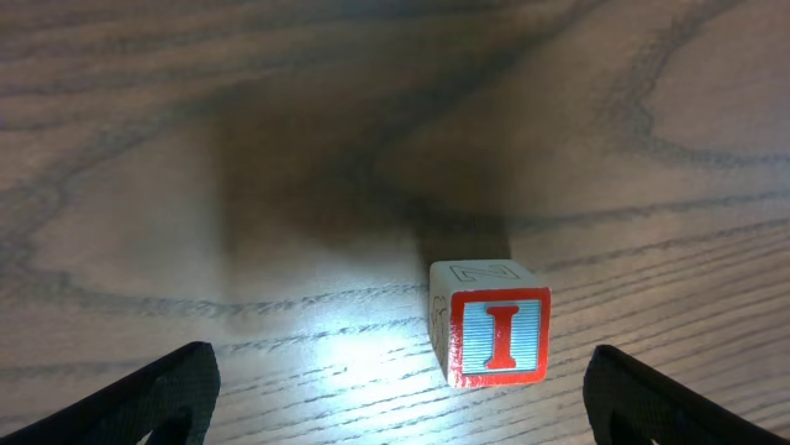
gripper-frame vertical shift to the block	Up: 0.005 m
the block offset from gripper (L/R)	Right: 0.026 m
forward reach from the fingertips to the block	0.018 m
